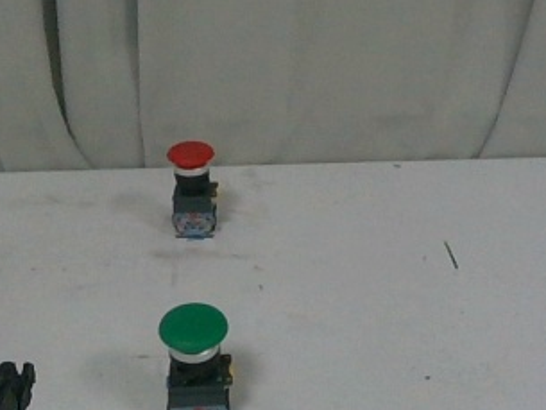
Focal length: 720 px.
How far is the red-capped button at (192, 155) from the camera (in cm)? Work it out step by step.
True size ~ 3.7 cm
Edges: (167, 155), (213, 155)
Size in the image = 213 - 167 = 46 px
Distance from the camera = focal length * true size / size in the image = 720 * 3.7 / 46 = 57.9 cm
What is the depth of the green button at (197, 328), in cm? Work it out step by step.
True size ~ 3.6 cm
Edges: (160, 328), (226, 328)
Size in the image = 226 - 160 = 66 px
Distance from the camera = focal length * true size / size in the image = 720 * 3.6 / 66 = 39.3 cm
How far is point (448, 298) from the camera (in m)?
0.524
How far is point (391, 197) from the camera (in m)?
0.645
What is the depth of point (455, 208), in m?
0.628
